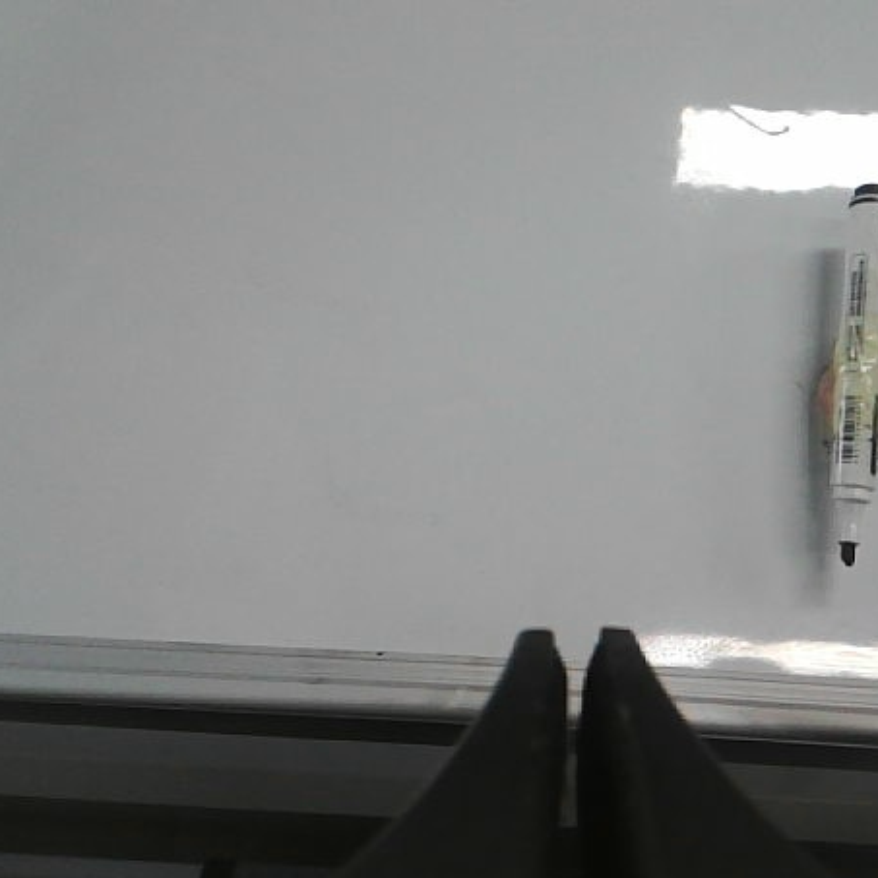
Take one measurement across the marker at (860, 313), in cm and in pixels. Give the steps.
Actual span ~ 11.4 cm
Edge pixels: (856, 191), (867, 506)
Span in the image = sqrt((867 - 856)**2 + (506 - 191)**2) = 315 px
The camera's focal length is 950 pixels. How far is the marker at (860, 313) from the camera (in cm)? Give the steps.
Distance from the camera = focal length * actual span / span in the image = 950 * 11.4 / 315 = 34.4 cm
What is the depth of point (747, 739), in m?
0.316
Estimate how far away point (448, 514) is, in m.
0.334
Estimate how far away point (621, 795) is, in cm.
7.9
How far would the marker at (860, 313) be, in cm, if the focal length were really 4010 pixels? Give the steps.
Distance from the camera = focal length * actual span / span in the image = 4010 * 11.4 / 315 = 145.1 cm
